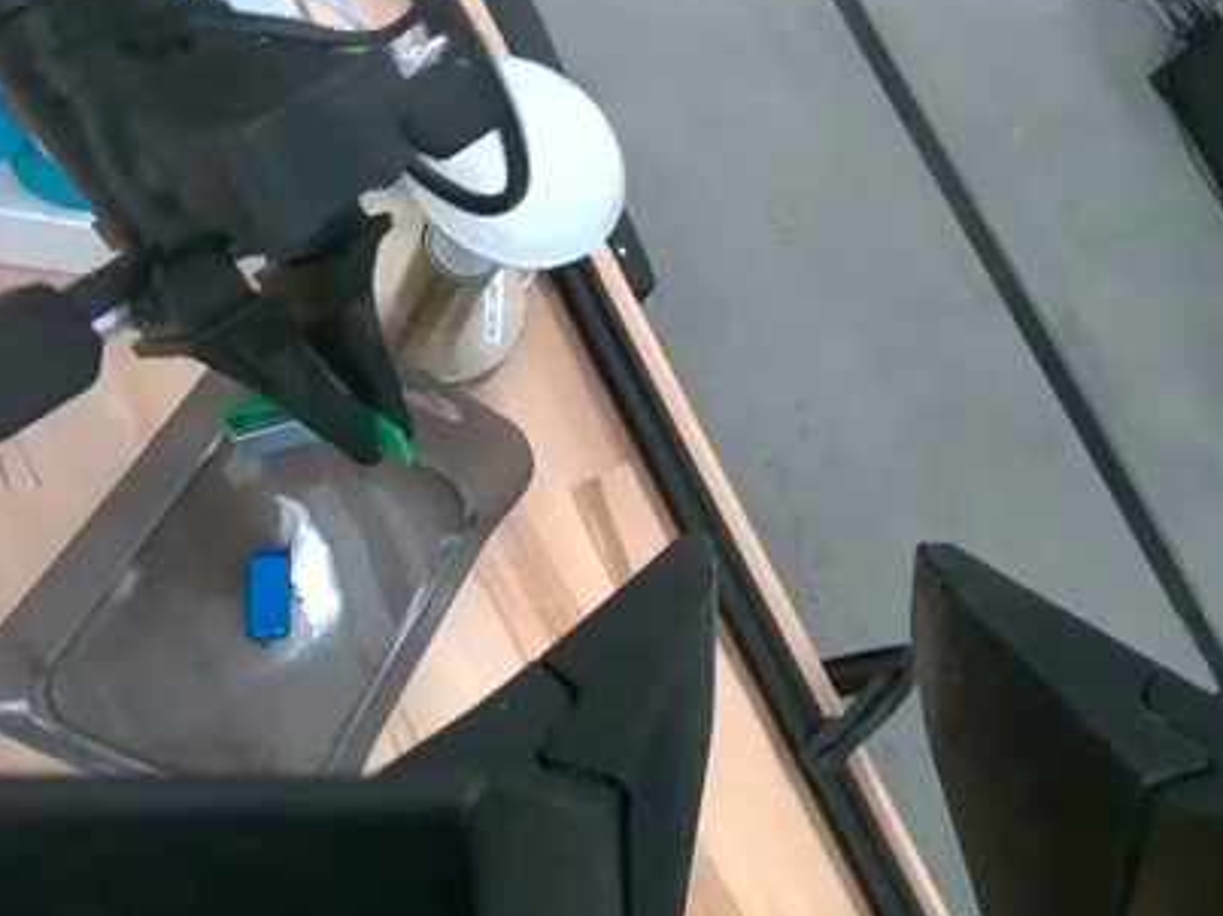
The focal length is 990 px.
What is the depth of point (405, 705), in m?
0.467
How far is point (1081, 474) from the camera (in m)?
2.052
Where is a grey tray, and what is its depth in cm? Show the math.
Location: (125, 680)
Edges: (112, 491), (410, 668)
Size in the image = √((410 − 112)² + (668 − 491)²) = 347 px
True size ≈ 15.0 cm
Depth = focal length × true size / size in the image = 990 × 15.0 / 347 = 42.8 cm
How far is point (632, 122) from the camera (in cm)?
183.0
